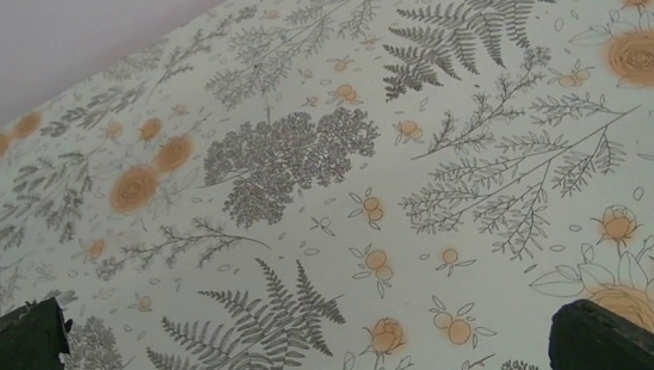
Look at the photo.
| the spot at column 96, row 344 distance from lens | 33.6 centimeters |
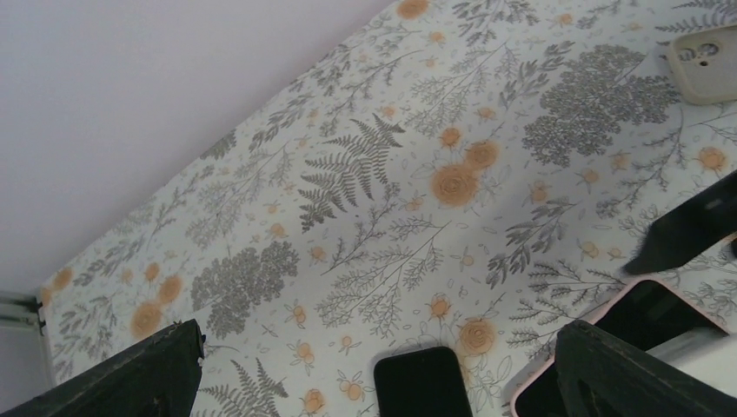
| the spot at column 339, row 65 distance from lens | 48.2 centimeters |
